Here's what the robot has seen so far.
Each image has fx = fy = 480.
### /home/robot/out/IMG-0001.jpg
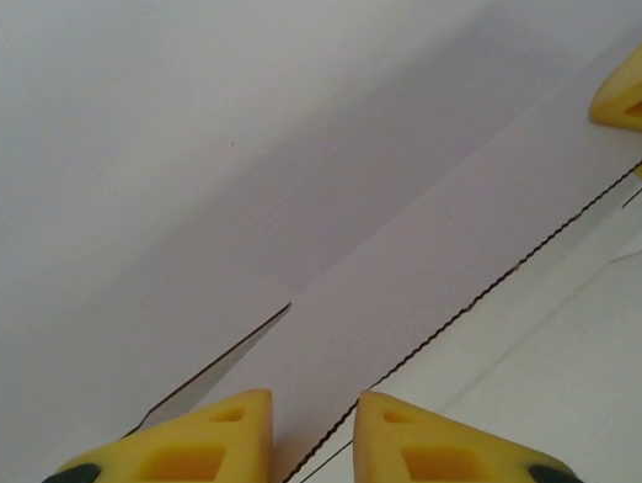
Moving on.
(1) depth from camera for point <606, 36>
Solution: ~11.3 inches
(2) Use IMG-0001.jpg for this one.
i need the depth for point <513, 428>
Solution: ~9.2 inches
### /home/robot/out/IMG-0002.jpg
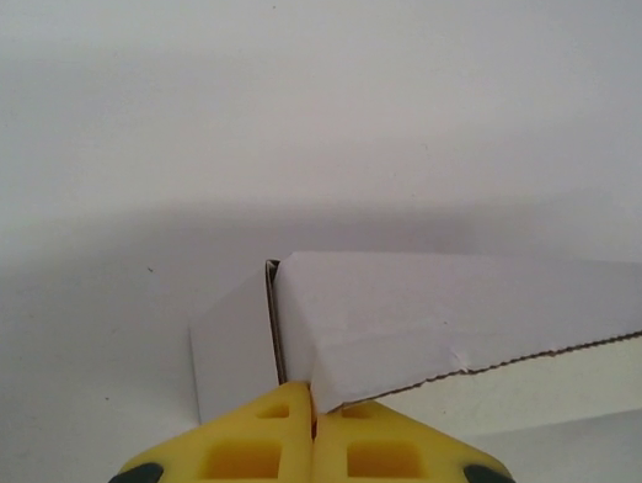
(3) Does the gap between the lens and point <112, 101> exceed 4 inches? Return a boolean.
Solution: true
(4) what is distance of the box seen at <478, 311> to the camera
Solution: ~4.4 inches
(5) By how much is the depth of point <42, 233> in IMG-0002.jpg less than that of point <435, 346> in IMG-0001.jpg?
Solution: 2.9 inches
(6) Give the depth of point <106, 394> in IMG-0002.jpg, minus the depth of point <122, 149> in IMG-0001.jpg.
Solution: -3.8 inches
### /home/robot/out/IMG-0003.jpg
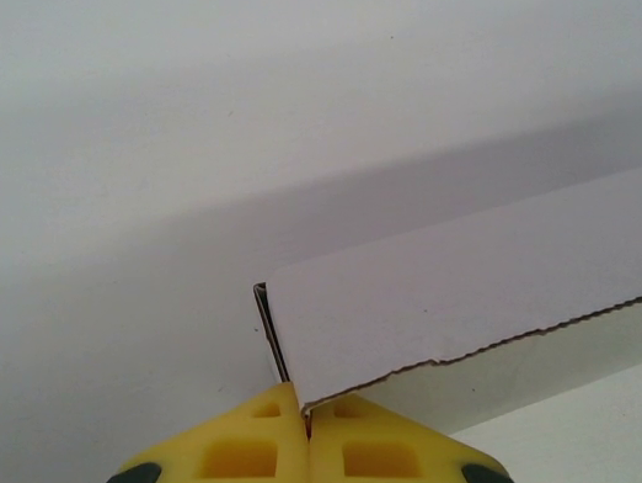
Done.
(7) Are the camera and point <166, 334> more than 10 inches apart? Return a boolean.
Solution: false
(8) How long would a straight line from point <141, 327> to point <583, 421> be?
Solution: ~6.9 inches
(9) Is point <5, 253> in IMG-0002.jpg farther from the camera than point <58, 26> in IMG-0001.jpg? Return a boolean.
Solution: false
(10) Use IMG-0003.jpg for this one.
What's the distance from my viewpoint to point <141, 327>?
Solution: ~7.3 inches
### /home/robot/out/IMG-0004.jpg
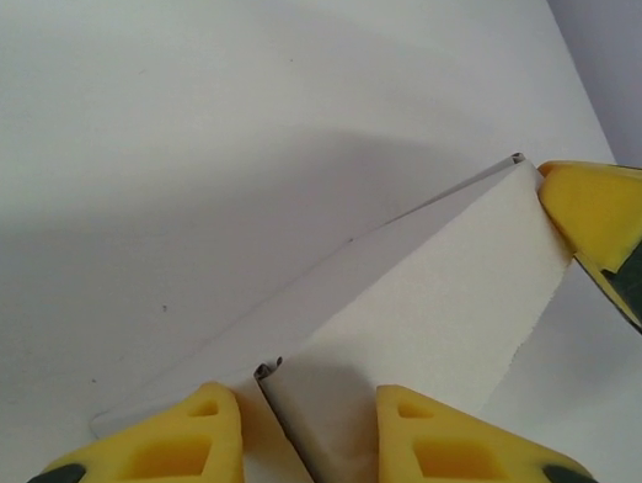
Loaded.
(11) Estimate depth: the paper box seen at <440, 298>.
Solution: ~4.7 inches
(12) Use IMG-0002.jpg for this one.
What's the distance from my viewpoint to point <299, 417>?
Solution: ~3.1 inches
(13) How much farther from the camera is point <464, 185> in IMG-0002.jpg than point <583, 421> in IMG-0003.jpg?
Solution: 2.7 inches
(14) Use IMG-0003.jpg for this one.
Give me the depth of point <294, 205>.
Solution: ~8.1 inches
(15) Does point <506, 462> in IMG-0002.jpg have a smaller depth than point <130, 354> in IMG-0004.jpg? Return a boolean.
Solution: false
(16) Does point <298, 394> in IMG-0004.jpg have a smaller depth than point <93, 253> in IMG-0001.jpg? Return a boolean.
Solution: true
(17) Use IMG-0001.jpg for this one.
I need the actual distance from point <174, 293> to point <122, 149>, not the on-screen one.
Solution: ~3.3 inches
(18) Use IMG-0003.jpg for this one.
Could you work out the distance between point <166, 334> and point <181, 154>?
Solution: ~3.1 inches
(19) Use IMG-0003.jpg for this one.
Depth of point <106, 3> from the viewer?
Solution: ~9.2 inches
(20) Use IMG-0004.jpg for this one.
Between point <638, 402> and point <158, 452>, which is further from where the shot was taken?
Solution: point <638, 402>
